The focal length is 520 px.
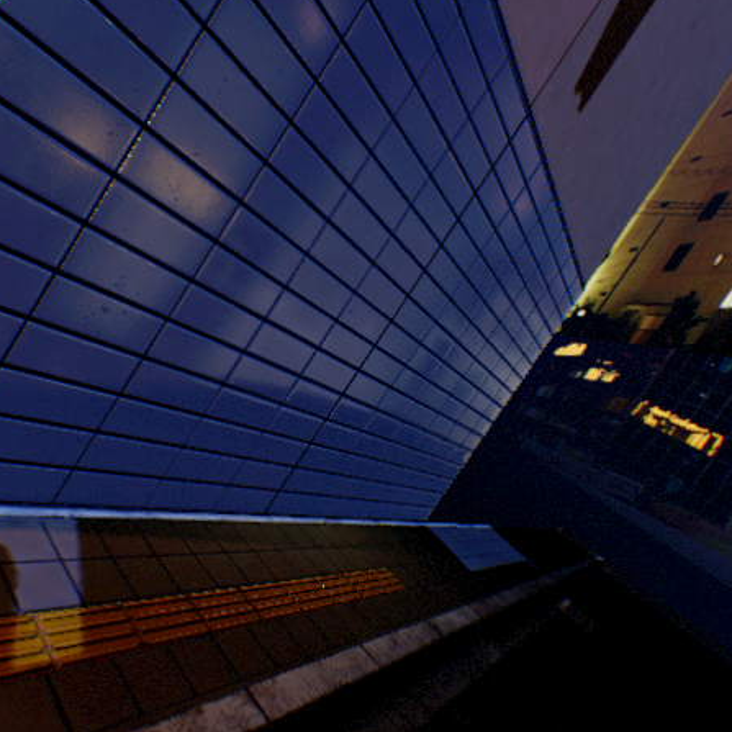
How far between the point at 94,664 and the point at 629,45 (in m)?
6.99

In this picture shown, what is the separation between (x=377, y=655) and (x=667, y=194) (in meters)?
44.5

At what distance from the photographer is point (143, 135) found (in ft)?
8.10

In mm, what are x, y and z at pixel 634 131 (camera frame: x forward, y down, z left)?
(6863, -2964, -3356)

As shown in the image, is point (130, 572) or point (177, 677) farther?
point (130, 572)

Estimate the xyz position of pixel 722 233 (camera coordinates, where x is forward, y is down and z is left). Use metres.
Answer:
(31.44, -7.58, -20.14)

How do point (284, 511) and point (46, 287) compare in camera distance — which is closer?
point (46, 287)

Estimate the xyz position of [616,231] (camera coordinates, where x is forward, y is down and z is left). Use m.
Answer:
(8.30, -2.06, -3.78)

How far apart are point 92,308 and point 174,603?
1825 millimetres

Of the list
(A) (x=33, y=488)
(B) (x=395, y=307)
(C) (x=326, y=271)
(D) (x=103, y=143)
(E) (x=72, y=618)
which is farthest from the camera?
(B) (x=395, y=307)

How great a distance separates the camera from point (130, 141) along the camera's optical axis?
2439 millimetres

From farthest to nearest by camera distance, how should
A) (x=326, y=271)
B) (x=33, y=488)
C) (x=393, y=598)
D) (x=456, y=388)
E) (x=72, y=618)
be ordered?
(x=456, y=388), (x=393, y=598), (x=326, y=271), (x=33, y=488), (x=72, y=618)

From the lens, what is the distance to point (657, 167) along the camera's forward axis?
26.8 ft

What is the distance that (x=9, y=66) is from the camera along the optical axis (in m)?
1.96

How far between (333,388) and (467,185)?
218 cm

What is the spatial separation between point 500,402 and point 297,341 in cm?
507

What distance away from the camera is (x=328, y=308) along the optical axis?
13.7 feet

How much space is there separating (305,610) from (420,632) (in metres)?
1.44

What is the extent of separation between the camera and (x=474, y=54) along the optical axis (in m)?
3.93

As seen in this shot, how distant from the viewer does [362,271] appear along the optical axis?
4251mm

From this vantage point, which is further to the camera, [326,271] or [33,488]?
[326,271]

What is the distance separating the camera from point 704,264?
102ft

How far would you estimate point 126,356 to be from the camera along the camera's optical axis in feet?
9.92
